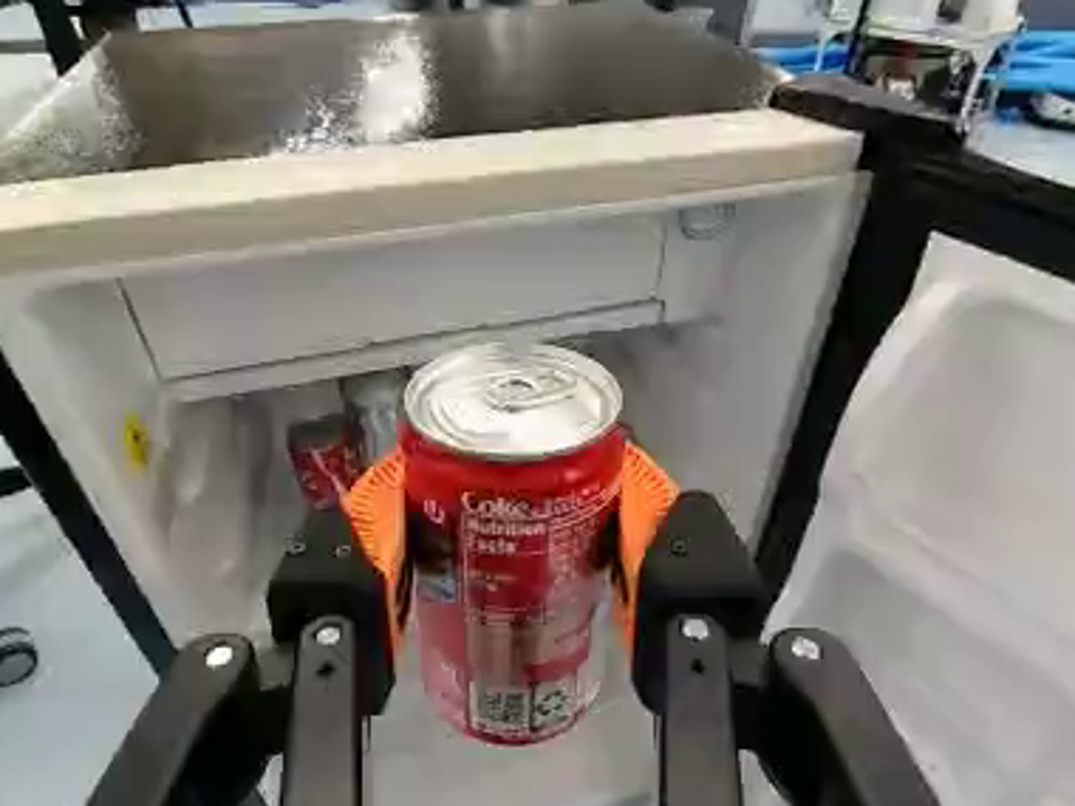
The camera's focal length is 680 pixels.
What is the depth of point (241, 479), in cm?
59.5
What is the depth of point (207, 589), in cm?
47.0
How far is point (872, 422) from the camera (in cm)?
33.2
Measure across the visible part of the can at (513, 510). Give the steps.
True size ≈ 11.1 cm
Opposite edges: (513, 346), (513, 742)
Apparent size = 742 - 346 = 396 px
